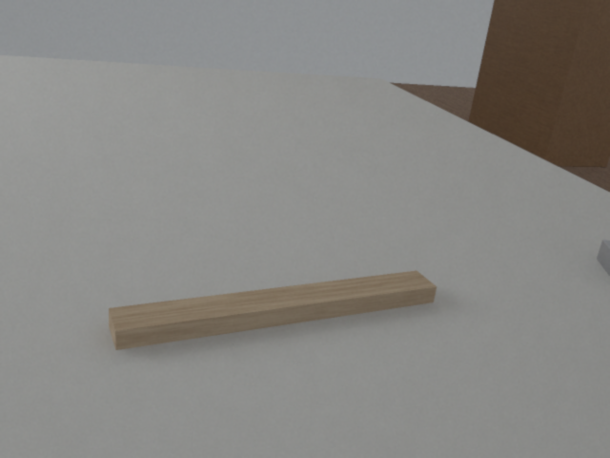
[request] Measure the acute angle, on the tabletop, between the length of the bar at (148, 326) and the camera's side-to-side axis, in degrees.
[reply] 25 deg
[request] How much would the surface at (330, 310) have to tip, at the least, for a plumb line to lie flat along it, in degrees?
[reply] 0 deg
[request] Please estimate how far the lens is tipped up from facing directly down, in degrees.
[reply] 67 deg
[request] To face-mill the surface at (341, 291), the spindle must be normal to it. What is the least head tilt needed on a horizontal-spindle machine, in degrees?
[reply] 90 deg
